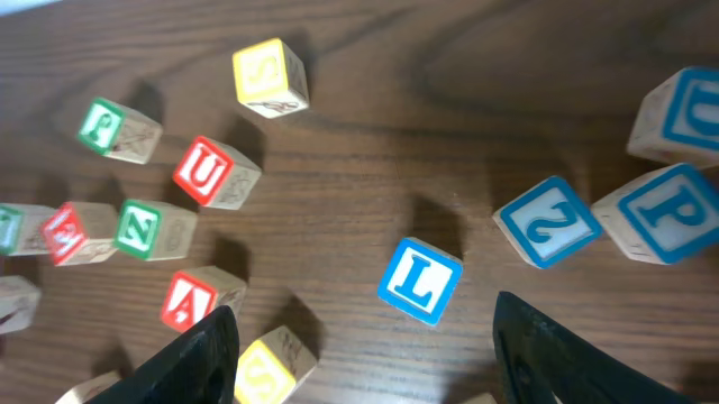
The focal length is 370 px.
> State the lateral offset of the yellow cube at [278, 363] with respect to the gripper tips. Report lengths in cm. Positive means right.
-3.8
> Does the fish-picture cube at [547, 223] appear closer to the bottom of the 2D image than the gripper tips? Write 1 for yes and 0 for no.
0
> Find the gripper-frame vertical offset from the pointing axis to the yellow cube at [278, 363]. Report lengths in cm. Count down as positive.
7.6
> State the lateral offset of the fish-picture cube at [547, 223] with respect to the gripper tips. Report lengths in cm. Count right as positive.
7.9
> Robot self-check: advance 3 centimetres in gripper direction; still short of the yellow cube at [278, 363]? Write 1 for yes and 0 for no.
1
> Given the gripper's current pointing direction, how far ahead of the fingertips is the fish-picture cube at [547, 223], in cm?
6.2
